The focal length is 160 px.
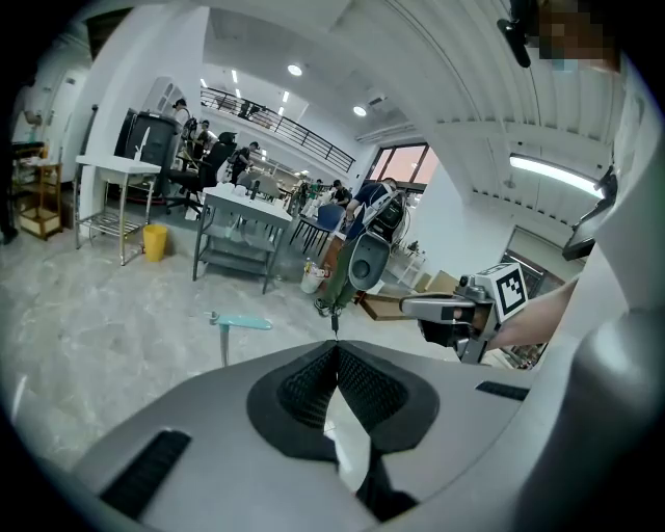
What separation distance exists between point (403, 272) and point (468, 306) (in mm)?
3739

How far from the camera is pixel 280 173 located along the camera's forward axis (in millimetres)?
5406

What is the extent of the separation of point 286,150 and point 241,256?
596.3 cm

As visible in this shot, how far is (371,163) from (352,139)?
138.7 centimetres

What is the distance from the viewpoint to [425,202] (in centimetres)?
388.2

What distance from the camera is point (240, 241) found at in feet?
4.096

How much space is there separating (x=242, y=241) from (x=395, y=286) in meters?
2.822

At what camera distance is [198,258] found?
1.113 metres

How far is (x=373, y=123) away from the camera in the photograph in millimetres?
5110

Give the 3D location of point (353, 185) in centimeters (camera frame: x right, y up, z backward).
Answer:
(66.0, 348.8, -625.7)

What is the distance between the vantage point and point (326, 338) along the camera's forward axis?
4.420 feet

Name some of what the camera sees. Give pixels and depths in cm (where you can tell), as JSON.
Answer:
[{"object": "yellow bin", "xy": [154, 240]}, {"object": "long white ceiling tube lamp", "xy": [557, 171]}, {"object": "metal table", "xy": [244, 213], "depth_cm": 108.2}]

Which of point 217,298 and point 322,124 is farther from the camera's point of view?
point 322,124

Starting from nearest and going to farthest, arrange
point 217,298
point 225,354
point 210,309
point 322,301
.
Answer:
point 225,354 < point 210,309 < point 217,298 < point 322,301

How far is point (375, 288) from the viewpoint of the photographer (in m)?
2.340

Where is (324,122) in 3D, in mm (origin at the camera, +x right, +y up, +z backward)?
(-540, 5813, -4991)

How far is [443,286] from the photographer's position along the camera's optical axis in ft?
10.542

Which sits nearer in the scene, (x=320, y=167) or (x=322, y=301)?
(x=322, y=301)
